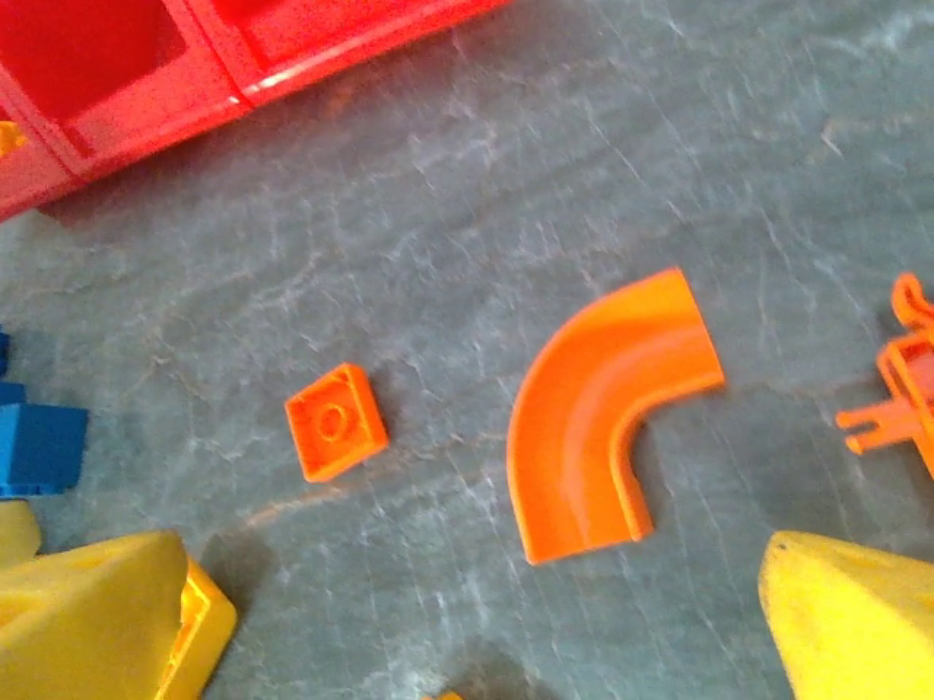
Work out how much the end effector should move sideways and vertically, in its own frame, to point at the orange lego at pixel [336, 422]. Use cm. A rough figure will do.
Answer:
5 cm left, then 4 cm down.
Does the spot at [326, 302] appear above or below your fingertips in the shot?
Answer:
Above.
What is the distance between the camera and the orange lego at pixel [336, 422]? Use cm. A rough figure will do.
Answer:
21 cm.
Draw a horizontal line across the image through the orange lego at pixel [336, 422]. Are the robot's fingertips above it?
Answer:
No.
